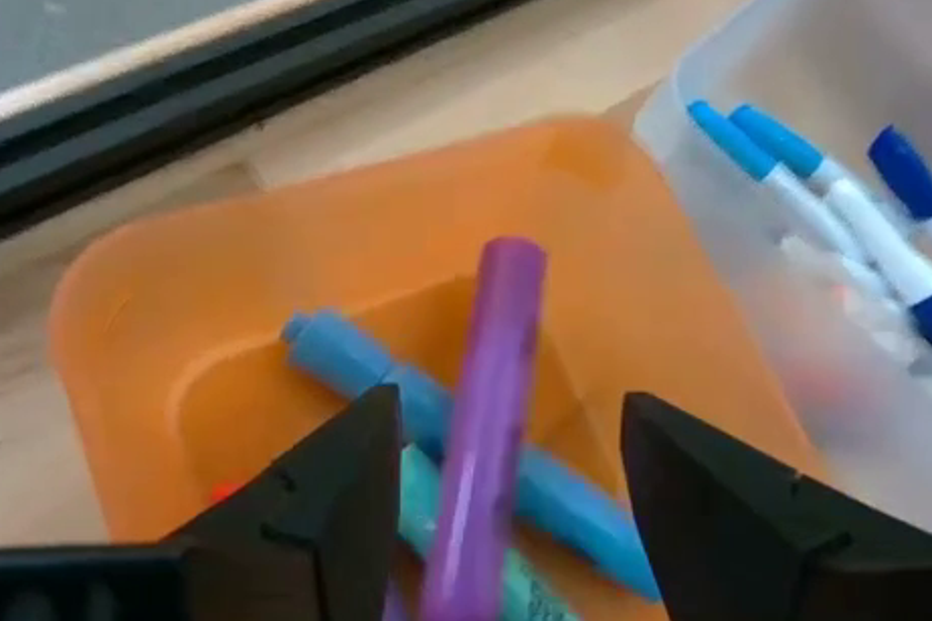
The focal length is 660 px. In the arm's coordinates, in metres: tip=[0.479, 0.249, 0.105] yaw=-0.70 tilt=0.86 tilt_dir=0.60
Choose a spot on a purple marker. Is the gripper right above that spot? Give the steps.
Purple marker: at (482, 429)
Where the gripper would land: (444, 476)
Gap right in the image ≈ 0.007 m
Gap up in the image ≈ 0.010 m
Image right, in the arm's axes = (cos(yaw), sin(yaw)) = (cos(-0.70), sin(-0.70)) = (0.765, -0.644)
Image up, in the arm's axes = (-sin(yaw), cos(yaw)) = (0.644, 0.765)
Move = gap right × image right + gap up × image up = 0.007 × (0.765, -0.644) + 0.010 × (0.644, 0.765) = (0.012, 0.003) m
Goal = tip + move = (0.479, 0.249) + (0.012, 0.003) = (0.491, 0.252) m
Length of the move = √(0.012² + 0.003²) = 0.012 m
Lined up (within 0.02 m)? 0.012 < 0.02, so yes
